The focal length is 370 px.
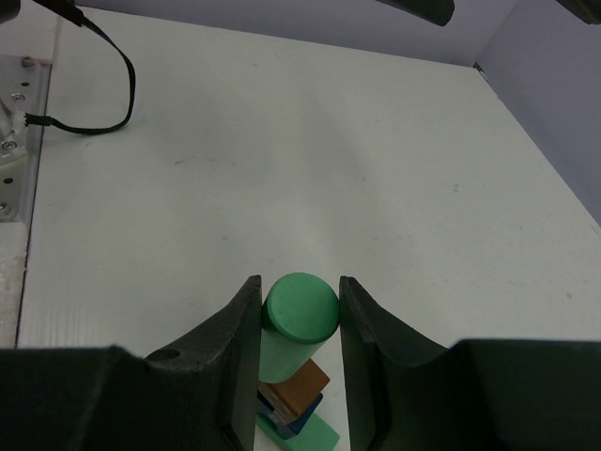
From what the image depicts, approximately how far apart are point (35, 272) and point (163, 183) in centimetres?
12.8

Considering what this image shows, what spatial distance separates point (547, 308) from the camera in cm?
41.3

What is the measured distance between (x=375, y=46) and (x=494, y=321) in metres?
0.538

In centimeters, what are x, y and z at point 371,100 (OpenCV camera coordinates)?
(9.5, -19.7, 55.1)

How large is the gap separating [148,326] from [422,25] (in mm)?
695

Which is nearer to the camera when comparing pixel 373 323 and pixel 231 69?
pixel 373 323

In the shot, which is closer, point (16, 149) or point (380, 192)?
point (16, 149)

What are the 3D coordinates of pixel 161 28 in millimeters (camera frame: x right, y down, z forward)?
(-199, -274, 494)

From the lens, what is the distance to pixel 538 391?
0.032 meters

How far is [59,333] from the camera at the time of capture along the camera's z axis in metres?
0.247

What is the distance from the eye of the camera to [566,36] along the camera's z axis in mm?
622

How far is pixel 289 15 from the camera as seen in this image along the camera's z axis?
1.965 feet

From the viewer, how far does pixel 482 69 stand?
30.41 inches

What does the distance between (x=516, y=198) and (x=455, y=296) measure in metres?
0.230

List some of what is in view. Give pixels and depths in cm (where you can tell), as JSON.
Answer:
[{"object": "green cylinder", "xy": [300, 310], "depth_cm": 11.8}, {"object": "tower", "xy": [297, 385]}]

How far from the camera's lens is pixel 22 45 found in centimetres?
40.9

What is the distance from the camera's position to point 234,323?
8.7 centimetres
